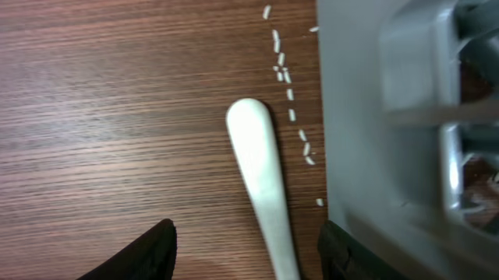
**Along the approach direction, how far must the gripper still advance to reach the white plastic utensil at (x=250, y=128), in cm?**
5.0

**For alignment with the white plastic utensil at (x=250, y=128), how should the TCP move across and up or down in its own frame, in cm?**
0.2 right, then 2.2 up

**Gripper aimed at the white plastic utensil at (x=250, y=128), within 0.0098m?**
no

